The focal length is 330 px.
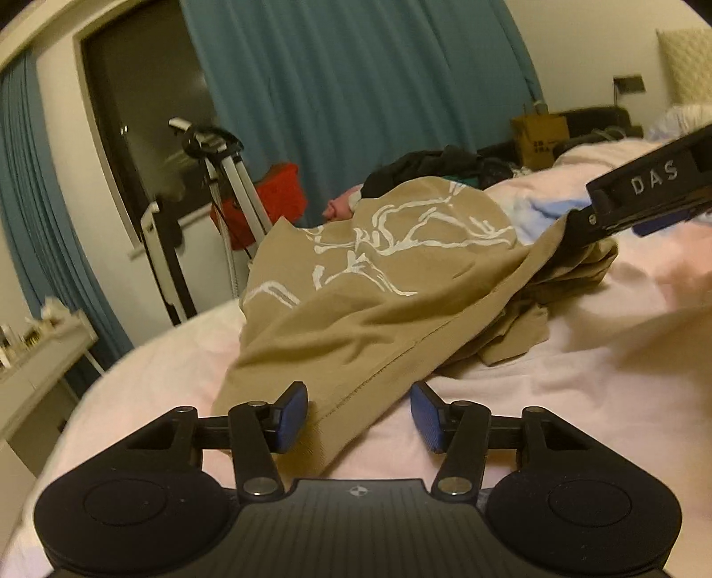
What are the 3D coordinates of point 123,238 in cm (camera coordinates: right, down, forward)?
(-114.7, -34.3, 130.9)

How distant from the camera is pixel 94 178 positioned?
1163mm

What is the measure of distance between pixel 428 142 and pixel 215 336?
4.849ft

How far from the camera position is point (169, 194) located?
1.412 metres

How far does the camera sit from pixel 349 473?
0.525ft

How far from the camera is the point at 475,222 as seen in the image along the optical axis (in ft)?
0.958

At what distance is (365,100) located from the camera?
1.350 metres

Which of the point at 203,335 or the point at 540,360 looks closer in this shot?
the point at 540,360

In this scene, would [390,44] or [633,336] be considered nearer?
[633,336]

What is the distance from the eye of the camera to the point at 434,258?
269mm

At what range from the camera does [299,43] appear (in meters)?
1.169

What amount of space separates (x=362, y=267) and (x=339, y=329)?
70 mm

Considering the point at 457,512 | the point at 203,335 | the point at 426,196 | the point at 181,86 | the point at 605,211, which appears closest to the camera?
the point at 457,512

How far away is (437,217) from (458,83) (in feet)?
5.259

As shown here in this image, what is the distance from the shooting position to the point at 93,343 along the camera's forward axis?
126.0 cm

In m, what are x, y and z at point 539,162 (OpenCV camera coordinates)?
(0.901, -0.730, 1.375)

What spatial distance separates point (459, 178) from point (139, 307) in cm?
157.4

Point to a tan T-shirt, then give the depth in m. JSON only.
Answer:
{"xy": [374, 285], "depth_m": 0.261}
